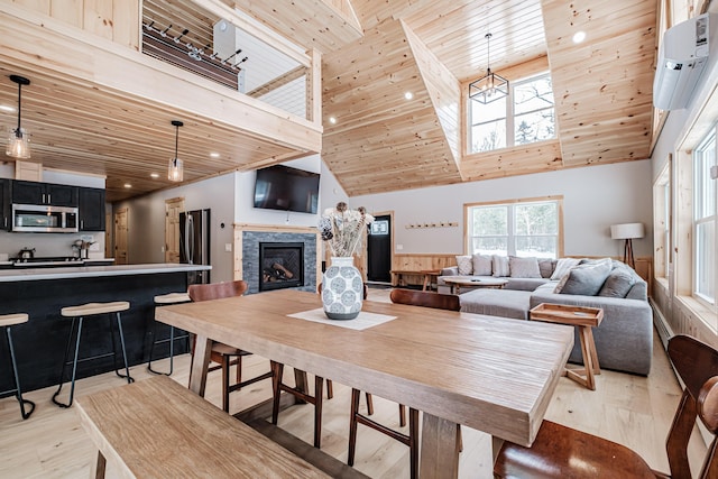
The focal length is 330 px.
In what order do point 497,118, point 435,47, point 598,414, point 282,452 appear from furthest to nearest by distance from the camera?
1. point 497,118
2. point 435,47
3. point 598,414
4. point 282,452

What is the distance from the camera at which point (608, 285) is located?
10.6 ft

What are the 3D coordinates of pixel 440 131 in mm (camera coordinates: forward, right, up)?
(6520, 1583, 2096)

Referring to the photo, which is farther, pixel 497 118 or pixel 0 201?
pixel 497 118

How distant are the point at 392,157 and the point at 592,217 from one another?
4.10 metres

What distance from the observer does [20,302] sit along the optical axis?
2619 mm

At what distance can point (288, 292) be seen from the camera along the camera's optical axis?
238cm

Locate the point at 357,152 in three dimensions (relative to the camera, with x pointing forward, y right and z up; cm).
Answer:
(781, -4, 204)

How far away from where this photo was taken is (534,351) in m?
1.08

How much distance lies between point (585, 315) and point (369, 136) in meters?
5.53

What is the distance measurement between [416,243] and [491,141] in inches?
113

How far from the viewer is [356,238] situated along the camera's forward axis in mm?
1627

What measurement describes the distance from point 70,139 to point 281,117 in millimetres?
2423

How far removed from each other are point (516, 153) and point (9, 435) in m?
7.64

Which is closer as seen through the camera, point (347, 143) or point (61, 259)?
point (61, 259)

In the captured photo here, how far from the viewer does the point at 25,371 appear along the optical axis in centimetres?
262

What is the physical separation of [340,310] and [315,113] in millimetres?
3177

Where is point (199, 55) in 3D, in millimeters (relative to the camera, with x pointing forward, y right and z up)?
(3086, -1473, 1695)

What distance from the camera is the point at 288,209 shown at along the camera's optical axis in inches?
247

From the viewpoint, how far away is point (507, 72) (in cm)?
668

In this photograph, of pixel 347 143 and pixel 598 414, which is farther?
pixel 347 143

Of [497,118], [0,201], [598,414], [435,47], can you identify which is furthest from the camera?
[497,118]

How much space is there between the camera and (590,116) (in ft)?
17.4
